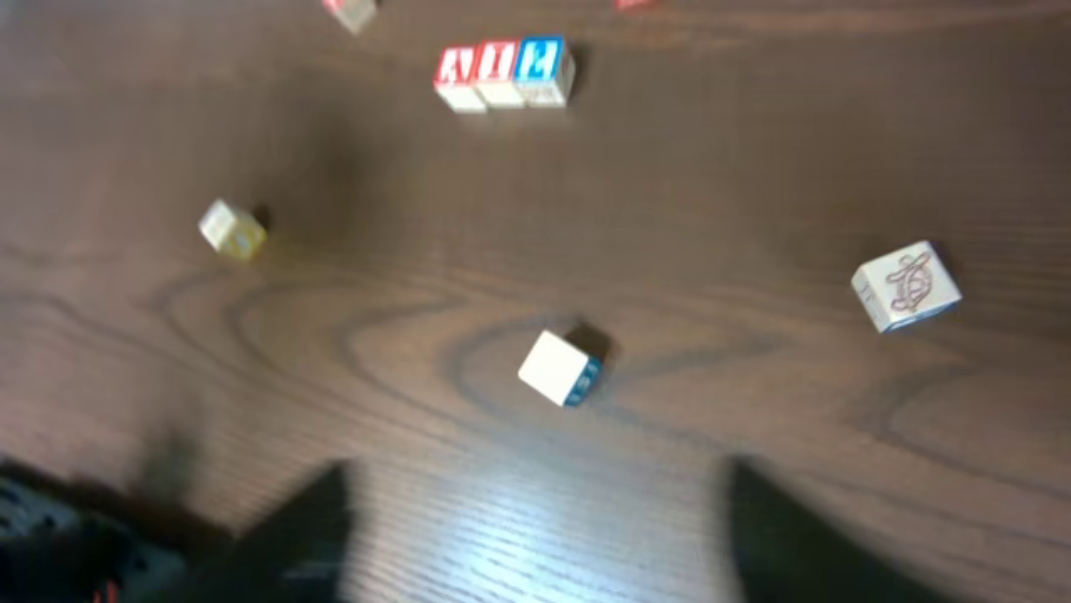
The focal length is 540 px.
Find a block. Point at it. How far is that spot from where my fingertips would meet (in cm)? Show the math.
Where the fingertips would meet: at (529, 498), depth ~ 9.5 cm
Block: at (901, 283), depth ~ 24.5 cm
Forward = object depth - fingertip depth = 24.5 - 9.5 = 15.0 cm
Right of the fingertips ~ 16.9 cm
Down from the fingertips ~ -4.2 cm
Total distance = sqrt(forward**2 + right**2 + down**2) = sqrt(15.0**2 + 16.9**2 + (-4.2)**2) = 23.0 cm
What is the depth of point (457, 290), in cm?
36.2
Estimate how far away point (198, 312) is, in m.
0.448
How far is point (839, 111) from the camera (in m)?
0.300
